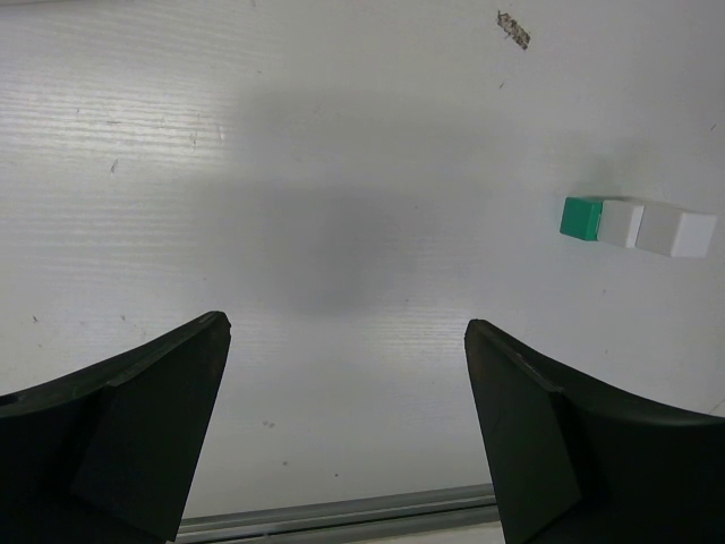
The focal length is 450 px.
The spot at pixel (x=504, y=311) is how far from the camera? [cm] about 36.9cm
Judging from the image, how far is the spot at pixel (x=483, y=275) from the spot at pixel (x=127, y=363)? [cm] about 29.6cm
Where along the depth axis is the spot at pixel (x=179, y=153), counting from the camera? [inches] about 10.8in
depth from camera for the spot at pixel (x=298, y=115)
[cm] about 28.5cm
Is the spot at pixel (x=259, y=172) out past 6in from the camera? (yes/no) yes
